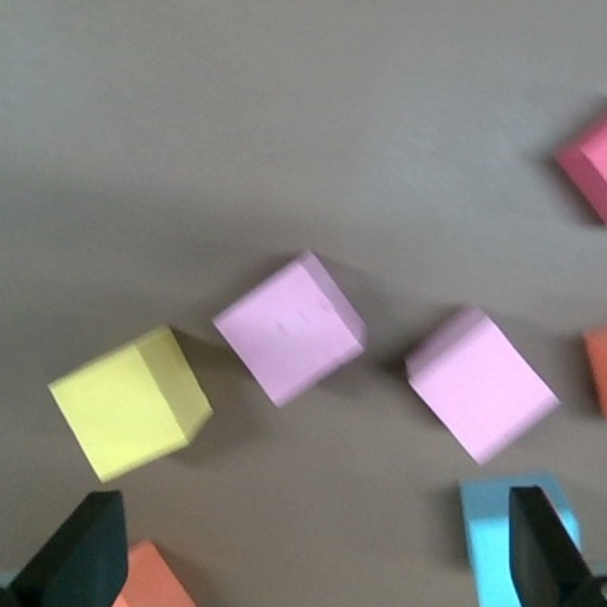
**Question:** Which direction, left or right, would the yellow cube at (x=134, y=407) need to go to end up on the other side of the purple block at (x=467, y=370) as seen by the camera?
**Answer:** right

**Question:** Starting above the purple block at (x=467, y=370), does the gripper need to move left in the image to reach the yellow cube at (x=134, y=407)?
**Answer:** yes

